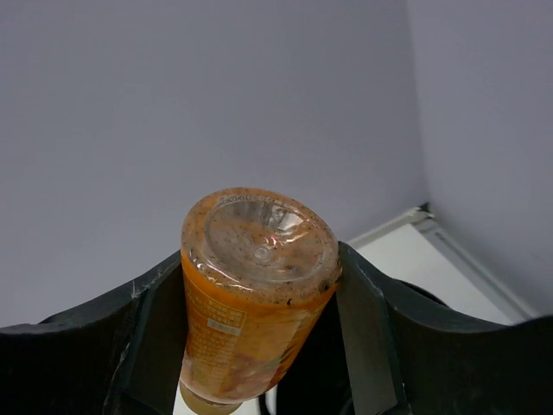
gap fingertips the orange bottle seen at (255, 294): 0.05 m.
